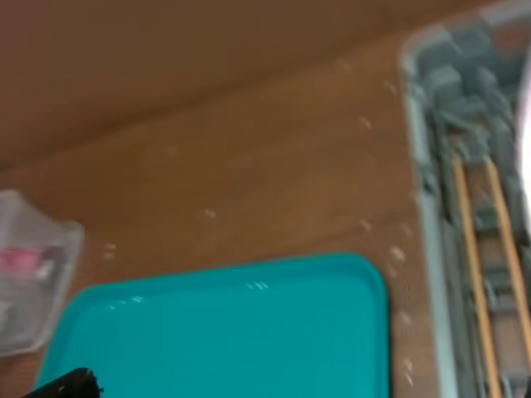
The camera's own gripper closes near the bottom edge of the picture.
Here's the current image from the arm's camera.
Q1. Robot: what's my move to the grey dish rack at pixel (465, 56) in my own frame, on all axes?
A. left: 13.5 cm; down: 5.0 cm; forward: 35.0 cm
B. right: 13.5 cm; down: 5.0 cm; forward: 35.0 cm
C. right: 13.5 cm; up: 5.0 cm; forward: 35.0 cm
D. left: 13.5 cm; up: 5.0 cm; forward: 35.0 cm
A1. C. right: 13.5 cm; up: 5.0 cm; forward: 35.0 cm

